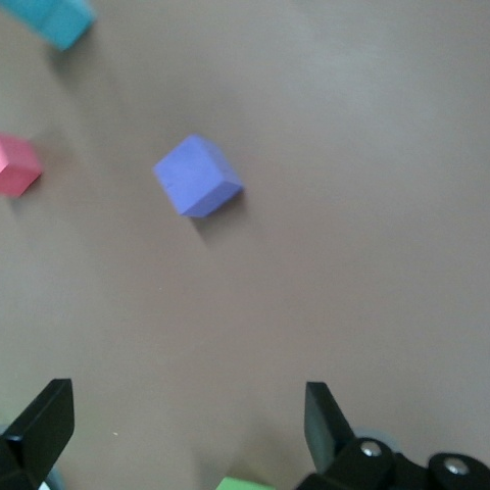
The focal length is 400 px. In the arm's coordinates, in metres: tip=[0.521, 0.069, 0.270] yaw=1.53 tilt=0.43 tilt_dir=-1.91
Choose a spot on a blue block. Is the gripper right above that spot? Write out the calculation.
Blue block: pixel (199, 181)
Where the gripper would land: (310, 302)
Error right in the picture ≈ -0.099 m
Error up in the picture ≈ 0.127 m
Picture right, in the arm's axes = (cos(yaw), sin(yaw)) = (cos(1.53), sin(1.53)) = (0.041, 0.999)
Picture up, in the arm's axes = (-sin(yaw), cos(yaw)) = (-0.999, 0.041)
Move = error right × picture right + error up × picture up = -0.099 × (0.041, 0.999) + 0.127 × (-0.999, 0.041) = (-0.131, -0.094) m
Target = tip + move = (0.521, 0.069) + (-0.131, -0.094) = (0.390, -0.025) m
Distance to move = √((-0.131)² + (-0.094)²) = 0.161 m
Lined up (within 0.02 m)? 0.161 ≥ 0.02, so no
